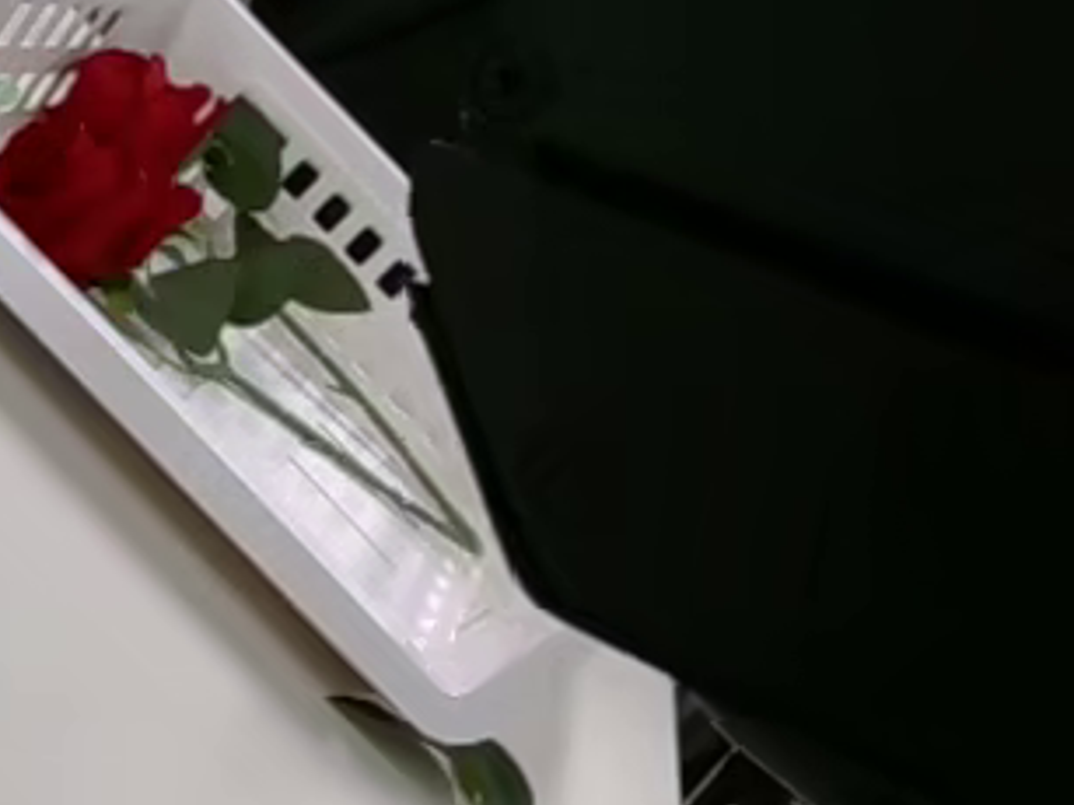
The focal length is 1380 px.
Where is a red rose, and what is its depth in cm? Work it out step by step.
Position in the image: (103, 180)
Opposite edges: (59, 101), (183, 225)
Size in pixels = √((183 − 59)² + (225 − 101)²) = 175 px
True size ≈ 7.5 cm
Distance = focal length × true size ÷ size in pixels = 1380 × 7.5 ÷ 175 = 59.1 cm
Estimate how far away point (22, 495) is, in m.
0.481
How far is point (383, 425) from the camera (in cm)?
74.4
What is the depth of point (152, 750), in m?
0.433
